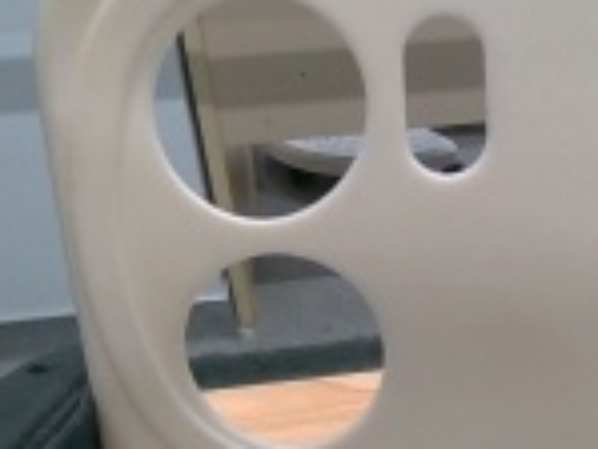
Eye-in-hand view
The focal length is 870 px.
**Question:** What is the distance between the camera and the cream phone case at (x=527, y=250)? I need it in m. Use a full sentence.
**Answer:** Relative to the camera, the cream phone case at (x=527, y=250) sits at a depth of 0.071 m.

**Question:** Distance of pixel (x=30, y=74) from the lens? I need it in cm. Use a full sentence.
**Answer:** Pixel (x=30, y=74) lies at roughly 127.5 cm from the camera.

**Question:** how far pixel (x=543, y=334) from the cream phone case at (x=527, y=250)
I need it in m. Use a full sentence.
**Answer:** The distance separating pixel (x=543, y=334) and the cream phone case at (x=527, y=250) is roughly 0.008 m.

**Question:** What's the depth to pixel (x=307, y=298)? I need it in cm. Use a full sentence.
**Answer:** Looking through the camera, pixel (x=307, y=298) is about 163.9 cm away.

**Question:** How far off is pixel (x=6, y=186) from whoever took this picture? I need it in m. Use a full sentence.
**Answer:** From the viewpoint of this photo, pixel (x=6, y=186) is 1.345 m away.

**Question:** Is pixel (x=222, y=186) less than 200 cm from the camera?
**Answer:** Yes

